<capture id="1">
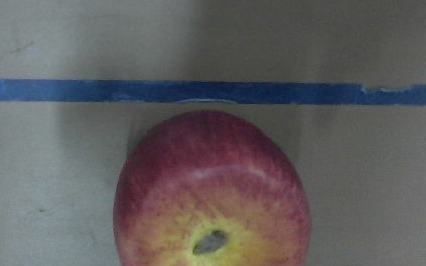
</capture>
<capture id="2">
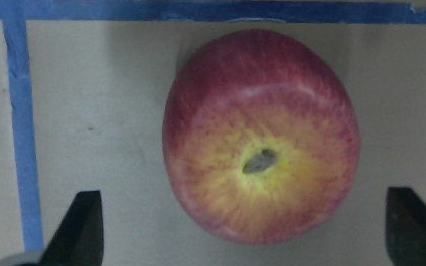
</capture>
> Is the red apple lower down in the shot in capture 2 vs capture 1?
no
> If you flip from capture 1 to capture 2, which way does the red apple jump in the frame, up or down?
up
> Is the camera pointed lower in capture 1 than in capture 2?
no
